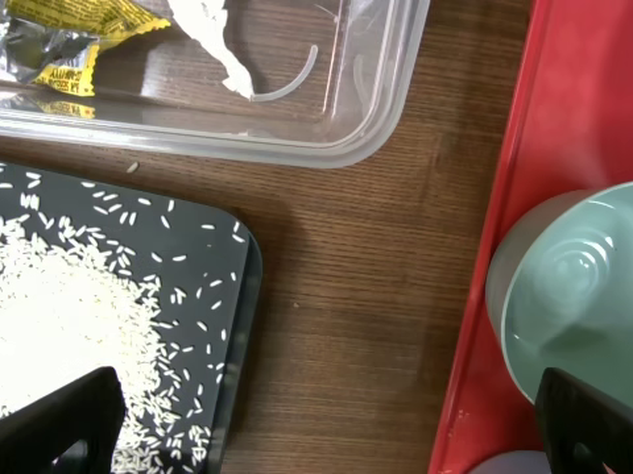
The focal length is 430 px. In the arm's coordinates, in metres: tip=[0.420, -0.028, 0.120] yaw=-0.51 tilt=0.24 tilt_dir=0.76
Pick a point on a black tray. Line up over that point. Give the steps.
Black tray: at (219, 249)
Going straight down, the gripper lands at: (313, 246)
Gap right in the picture ≈ -0.047 m
Gap up in the picture ≈ 0.000 m
Picture right, in the arm's axes = (cos(yaw), sin(yaw)) = (cos(-0.51), sin(-0.51)) = (0.873, -0.488)
Picture up, in the arm's axes = (-sin(yaw), cos(yaw)) = (0.488, 0.873)
Move = gap right · picture right + gap up · picture up = -0.047 · (0.873, -0.488) + 0.000 · (0.488, 0.873) = (-0.041, 0.023) m
Goal = tip + move = (0.420, -0.028) + (-0.041, 0.023) = (0.379, -0.005) m
Length of the move = √((-0.041)² + 0.023²) = 0.047 m
Lined up before moving (within 0.02 m)? 0.047 ≥ 0.02, so no
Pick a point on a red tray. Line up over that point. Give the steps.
Red tray: at (600, 44)
Going straight down, the gripper lands at: (313, 246)
Gap right in the picture ≈ 0.140 m
Gap up in the picture ≈ 0.102 m
Picture right, in the arm's axes = (cos(yaw), sin(yaw)) = (cos(-0.51), sin(-0.51)) = (0.873, -0.488)
Picture up, in the arm's axes = (-sin(yaw), cos(yaw)) = (0.488, 0.873)
Move = gap right · picture right + gap up · picture up = 0.140 · (0.873, -0.488) + 0.102 · (0.488, 0.873) = (0.172, 0.021) m
Goal = tip + move = (0.420, -0.028) + (0.172, 0.021) = (0.592, -0.007) m
Length of the move = √(0.172² + 0.021²) = 0.173 m
Lined up before moving (within 0.02 m)? 0.173 ≥ 0.02, so no
